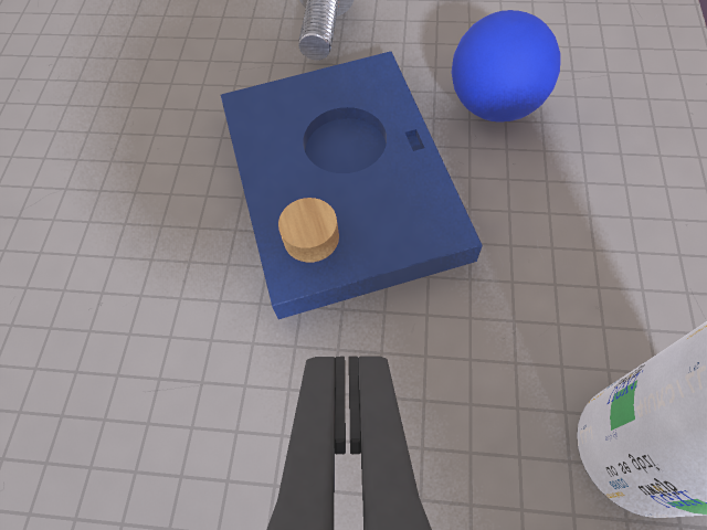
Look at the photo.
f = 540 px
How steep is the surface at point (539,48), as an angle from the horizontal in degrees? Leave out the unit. 35
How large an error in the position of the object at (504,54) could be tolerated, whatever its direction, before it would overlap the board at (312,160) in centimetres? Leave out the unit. 2.3
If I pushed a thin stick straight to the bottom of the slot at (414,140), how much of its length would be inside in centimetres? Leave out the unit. 0.5
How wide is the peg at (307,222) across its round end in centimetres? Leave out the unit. 2.7
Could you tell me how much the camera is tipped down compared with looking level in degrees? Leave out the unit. 63
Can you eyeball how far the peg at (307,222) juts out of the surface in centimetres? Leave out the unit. 1.4
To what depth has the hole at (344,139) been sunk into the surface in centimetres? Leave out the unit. 0.9
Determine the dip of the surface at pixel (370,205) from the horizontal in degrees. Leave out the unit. 0
